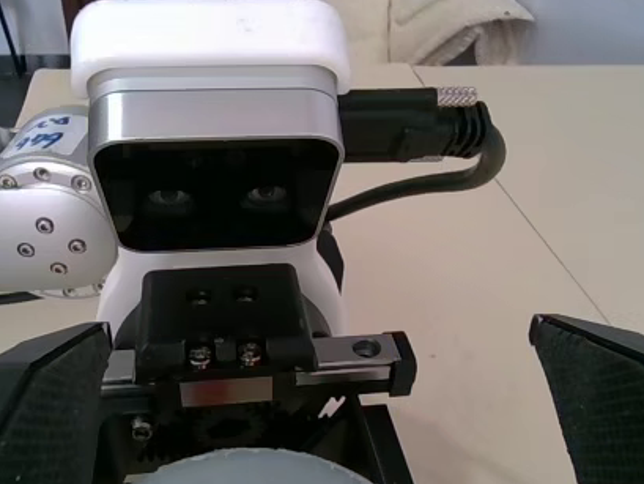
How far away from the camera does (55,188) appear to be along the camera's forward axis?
0.179 m

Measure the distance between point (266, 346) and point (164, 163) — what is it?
0.040 metres

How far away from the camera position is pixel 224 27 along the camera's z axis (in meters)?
0.103

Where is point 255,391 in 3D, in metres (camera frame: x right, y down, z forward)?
(-0.013, 0.030, 0.122)

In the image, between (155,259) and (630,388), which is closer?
(630,388)

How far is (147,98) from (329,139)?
3.1 centimetres

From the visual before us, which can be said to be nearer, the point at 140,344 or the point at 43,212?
the point at 140,344

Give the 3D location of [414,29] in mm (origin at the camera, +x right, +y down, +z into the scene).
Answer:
(157, -360, 1091)

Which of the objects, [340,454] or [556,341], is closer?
[556,341]

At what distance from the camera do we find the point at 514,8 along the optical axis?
3.452 ft

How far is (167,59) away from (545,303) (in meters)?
0.337

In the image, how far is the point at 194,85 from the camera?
0.337 ft

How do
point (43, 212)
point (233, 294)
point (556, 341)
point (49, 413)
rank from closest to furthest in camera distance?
point (49, 413)
point (556, 341)
point (233, 294)
point (43, 212)

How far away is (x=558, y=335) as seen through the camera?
9.6cm

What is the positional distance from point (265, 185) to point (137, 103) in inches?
1.05

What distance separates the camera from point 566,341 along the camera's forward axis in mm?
93

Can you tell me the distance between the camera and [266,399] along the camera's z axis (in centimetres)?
12.6

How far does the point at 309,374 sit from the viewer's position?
0.402ft

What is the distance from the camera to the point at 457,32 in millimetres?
1069

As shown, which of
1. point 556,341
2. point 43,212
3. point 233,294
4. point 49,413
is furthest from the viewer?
point 43,212

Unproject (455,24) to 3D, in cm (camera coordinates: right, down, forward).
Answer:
(22.0, -35.8, 106.5)

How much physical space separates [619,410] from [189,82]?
0.079m
